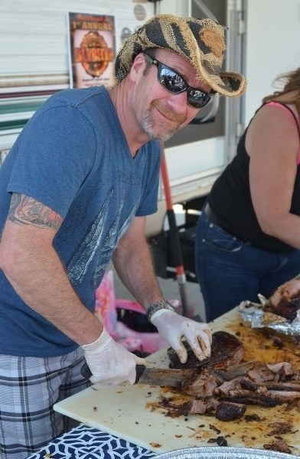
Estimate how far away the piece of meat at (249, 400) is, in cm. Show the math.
Endpoints: (219, 392), (286, 401)
Physical span ~ 22.4 cm
Span in pixels = sqrt((286 - 219)**2 + (401 - 392)**2) = 68 px
Focal length ~ 560 px
Depth = focal length * physical span / span in pixels = 560 * 22.4 / 68 = 184.5 cm
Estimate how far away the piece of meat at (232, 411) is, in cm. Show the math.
Endpoints: (215, 411), (245, 411)
Physical span ~ 9.4 cm
Span in pixels = 245 - 215 = 30 px
Depth = focal length * physical span / span in pixels = 560 * 9.4 / 30 = 175.5 cm
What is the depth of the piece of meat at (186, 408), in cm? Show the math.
Endpoints: (161, 404), (219, 404)
Physical span ~ 18.6 cm
Span in pixels = 219 - 161 = 58 px
Depth = focal length * physical span / span in pixels = 560 * 18.6 / 58 = 179.6 cm
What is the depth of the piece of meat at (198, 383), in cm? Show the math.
Endpoints: (181, 383), (222, 383)
Physical span ~ 13.9 cm
Span in pixels = 222 - 181 = 41 px
Depth = focal length * physical span / span in pixels = 560 * 13.9 / 41 = 189.9 cm
